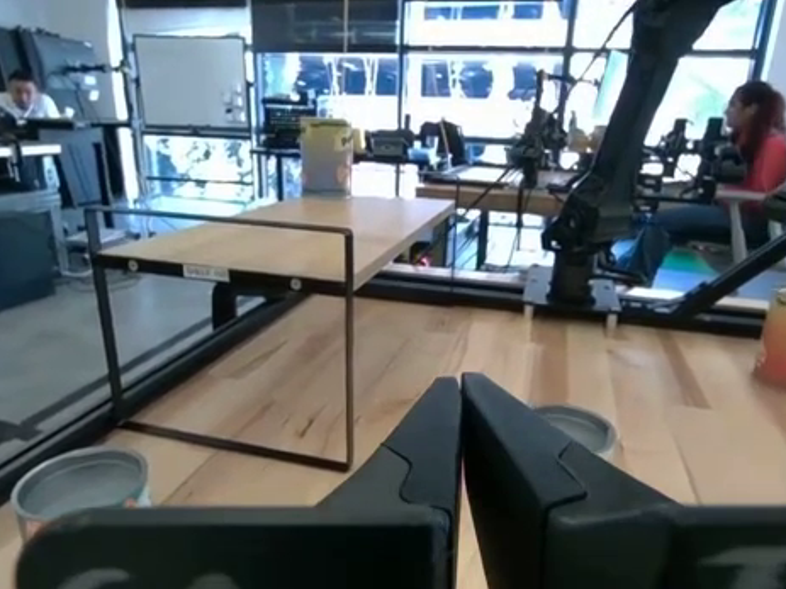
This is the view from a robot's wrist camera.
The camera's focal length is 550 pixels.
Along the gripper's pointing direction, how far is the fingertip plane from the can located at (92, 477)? 16.5 cm
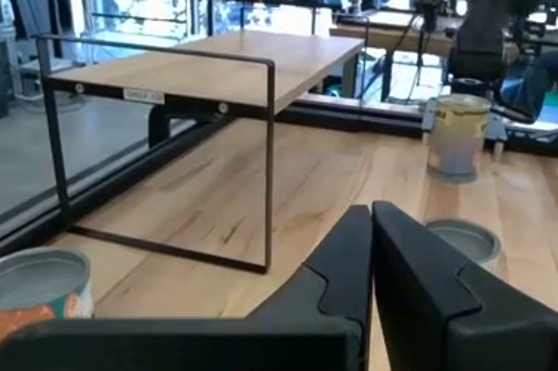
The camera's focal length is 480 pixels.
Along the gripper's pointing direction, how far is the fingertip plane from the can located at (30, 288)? 15.6 cm
